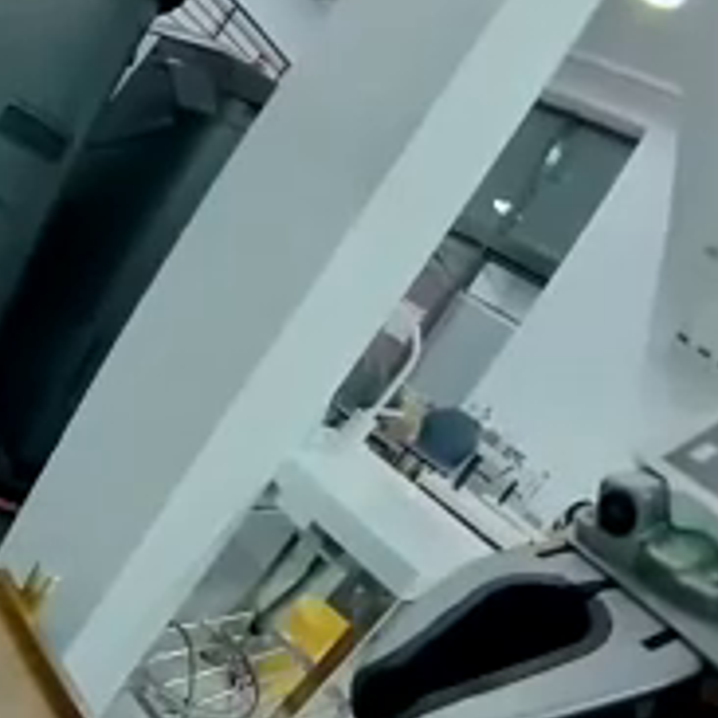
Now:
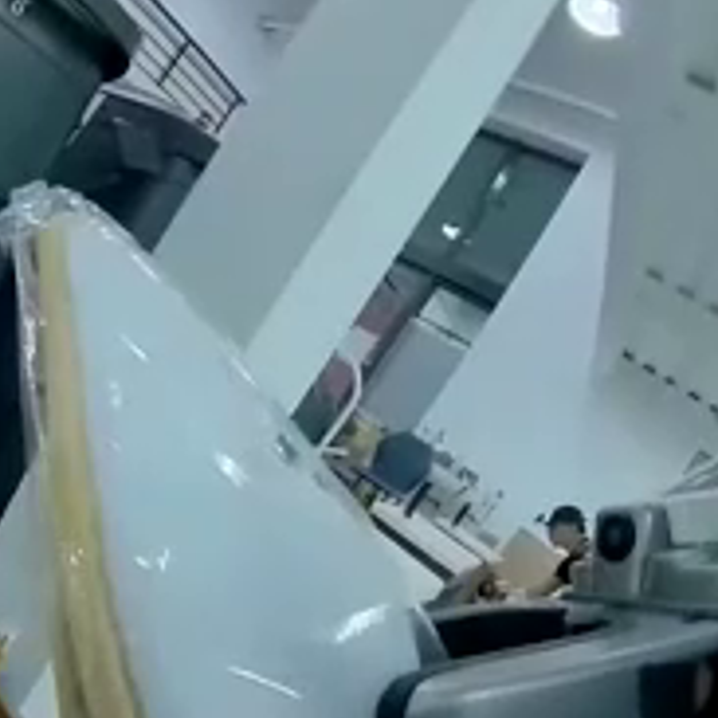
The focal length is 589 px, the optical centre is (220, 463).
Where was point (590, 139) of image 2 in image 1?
[649, 113]
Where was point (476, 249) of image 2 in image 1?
[528, 224]
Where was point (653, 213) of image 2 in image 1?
[715, 188]
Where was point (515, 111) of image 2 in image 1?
[572, 83]
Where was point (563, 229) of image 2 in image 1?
[618, 206]
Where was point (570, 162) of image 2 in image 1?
[628, 137]
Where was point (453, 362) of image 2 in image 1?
[501, 339]
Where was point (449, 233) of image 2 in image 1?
[500, 208]
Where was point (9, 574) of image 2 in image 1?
[51, 526]
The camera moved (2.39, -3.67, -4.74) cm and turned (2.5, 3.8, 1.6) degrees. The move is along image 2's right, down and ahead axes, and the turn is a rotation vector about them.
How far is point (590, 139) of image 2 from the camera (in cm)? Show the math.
Same point in image 1: (649, 113)
Lens distortion: too large to triangulate
Depth by eye ≈ 491.4 cm
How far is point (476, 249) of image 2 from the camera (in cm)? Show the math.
Same point in image 1: (528, 224)
Lens distortion: too large to triangulate
Depth by eye ≈ 593.0 cm
